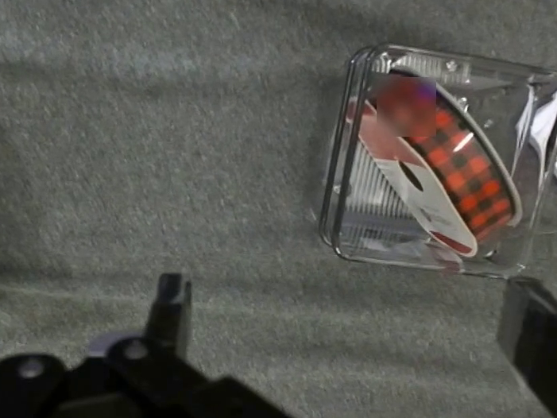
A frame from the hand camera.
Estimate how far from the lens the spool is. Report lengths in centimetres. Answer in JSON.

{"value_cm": 25.8}

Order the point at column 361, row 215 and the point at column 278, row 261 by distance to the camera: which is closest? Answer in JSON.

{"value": "point at column 361, row 215"}

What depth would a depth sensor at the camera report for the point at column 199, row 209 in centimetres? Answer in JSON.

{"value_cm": 36.6}

